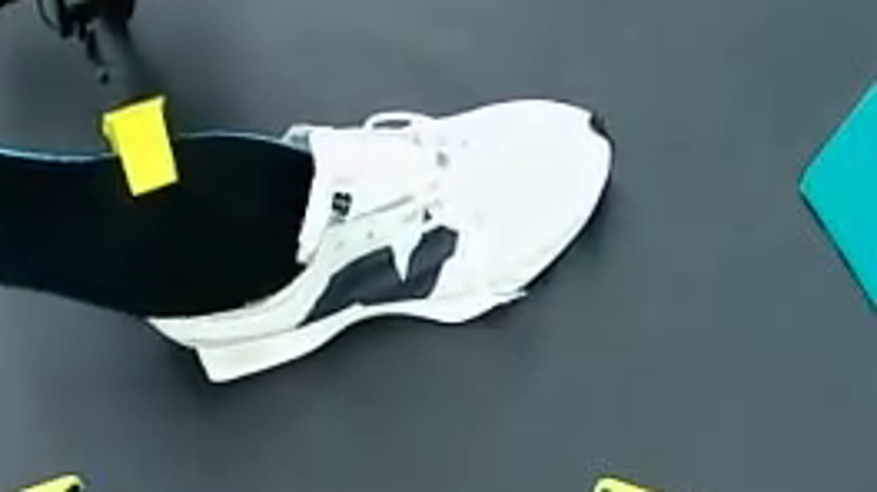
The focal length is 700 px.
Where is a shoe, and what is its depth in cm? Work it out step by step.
Position in the image: (436, 217)
Endpoints: (356, 130), (401, 314)
Span in pixels = √((401 - 356)² + (314 - 130)²) = 189 px
Physical span ≈ 10.7 cm
Depth = focal length × physical span / span in pixels = 700 × 10.7 / 189 = 39.6 cm
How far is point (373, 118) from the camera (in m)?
0.478
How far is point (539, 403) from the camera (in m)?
0.390
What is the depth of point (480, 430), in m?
0.391
